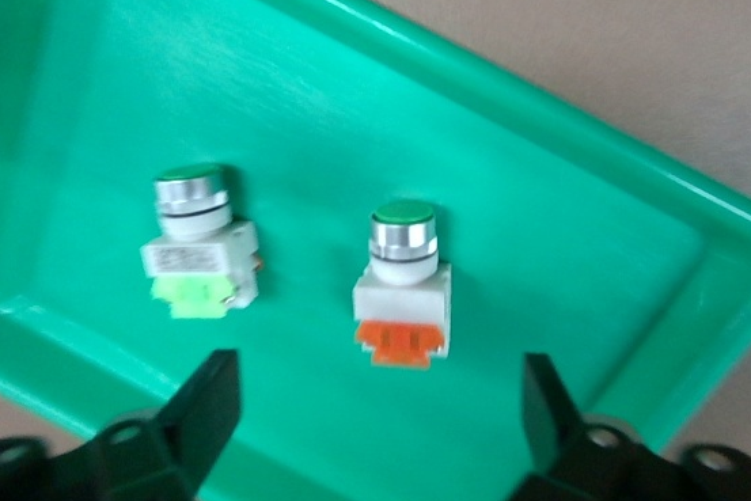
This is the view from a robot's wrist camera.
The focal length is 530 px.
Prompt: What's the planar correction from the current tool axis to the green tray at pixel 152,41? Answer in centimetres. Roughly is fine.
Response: left: 10 cm, up: 12 cm

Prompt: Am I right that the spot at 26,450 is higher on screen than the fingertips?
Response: no

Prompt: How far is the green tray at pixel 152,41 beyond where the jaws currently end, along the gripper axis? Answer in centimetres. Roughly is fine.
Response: 7 cm

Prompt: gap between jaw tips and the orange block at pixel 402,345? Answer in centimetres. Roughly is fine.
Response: 5 cm

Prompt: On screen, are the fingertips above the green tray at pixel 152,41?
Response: no

